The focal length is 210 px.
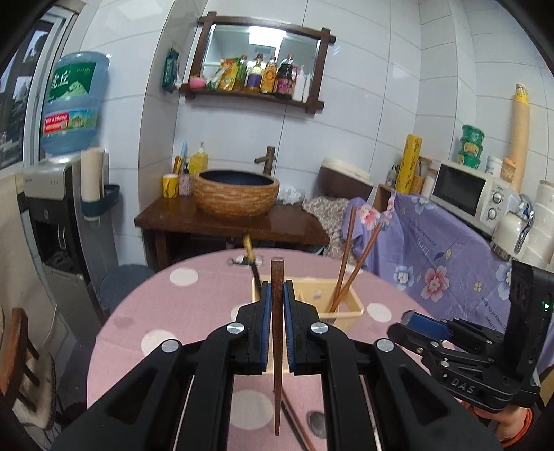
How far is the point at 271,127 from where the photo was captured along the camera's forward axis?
104.9 centimetres

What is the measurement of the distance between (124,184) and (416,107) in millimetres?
1752

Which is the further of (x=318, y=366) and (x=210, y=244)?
(x=210, y=244)

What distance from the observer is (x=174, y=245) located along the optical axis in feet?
2.929

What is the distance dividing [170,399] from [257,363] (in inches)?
1.32

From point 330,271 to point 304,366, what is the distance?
564 mm

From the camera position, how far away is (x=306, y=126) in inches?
41.99

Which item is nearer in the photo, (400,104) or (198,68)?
(198,68)

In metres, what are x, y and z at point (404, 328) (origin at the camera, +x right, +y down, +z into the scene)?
(0.109, 0.082, 0.145)

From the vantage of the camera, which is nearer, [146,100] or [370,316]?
[370,316]

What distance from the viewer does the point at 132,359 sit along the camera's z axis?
0.244m

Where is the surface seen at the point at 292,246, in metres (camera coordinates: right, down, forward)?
(0.062, 0.056, 0.873)

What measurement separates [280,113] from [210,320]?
104.6 cm

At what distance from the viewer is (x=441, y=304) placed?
0.624 meters

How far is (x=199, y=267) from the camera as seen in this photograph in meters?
0.521

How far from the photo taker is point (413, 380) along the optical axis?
45mm

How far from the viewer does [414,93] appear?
99.1 cm
